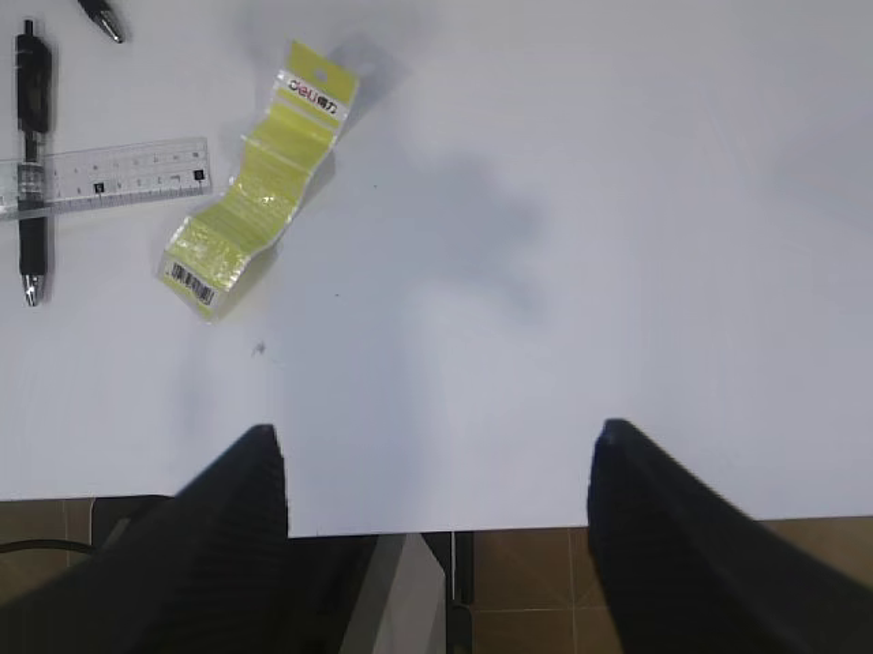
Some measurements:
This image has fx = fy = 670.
Measured against the claw, the pen seen at <32, 162> lies left.
Counting only the direction the gripper points, the pen seen at <32, 162> is ahead of the jaw tips by 9.8 inches.
